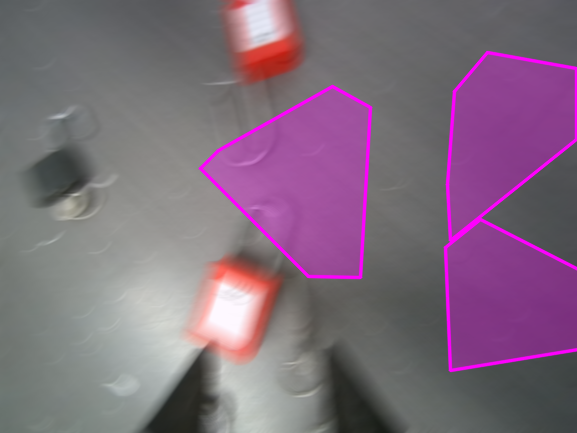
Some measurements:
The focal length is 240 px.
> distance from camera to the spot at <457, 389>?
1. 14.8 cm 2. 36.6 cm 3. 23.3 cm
1
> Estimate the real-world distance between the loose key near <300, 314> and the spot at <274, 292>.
2.1 cm.
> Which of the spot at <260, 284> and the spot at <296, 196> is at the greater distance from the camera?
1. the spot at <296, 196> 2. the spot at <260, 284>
1
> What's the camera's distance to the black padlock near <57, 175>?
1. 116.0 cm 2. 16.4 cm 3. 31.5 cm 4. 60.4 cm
2
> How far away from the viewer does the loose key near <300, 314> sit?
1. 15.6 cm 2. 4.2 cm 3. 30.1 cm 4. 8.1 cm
1
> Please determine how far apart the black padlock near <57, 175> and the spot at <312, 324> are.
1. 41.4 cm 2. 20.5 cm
2
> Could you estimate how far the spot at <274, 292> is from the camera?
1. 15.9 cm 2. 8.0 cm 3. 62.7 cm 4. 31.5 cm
1
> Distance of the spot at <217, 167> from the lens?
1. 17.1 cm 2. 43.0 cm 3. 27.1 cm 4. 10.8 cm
1
